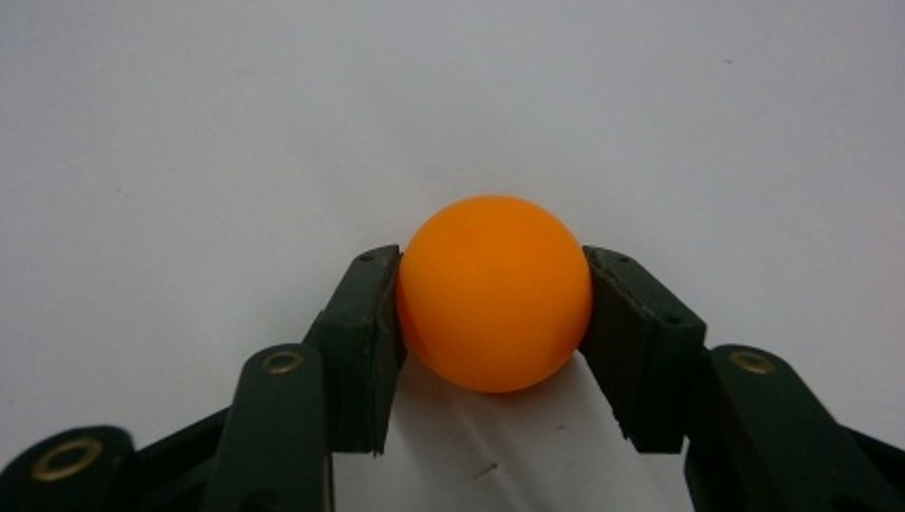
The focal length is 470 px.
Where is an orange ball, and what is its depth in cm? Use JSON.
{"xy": [494, 274], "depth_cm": 7.0}
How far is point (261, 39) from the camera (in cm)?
14.0
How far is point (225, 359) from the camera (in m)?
0.104
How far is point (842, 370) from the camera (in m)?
0.117
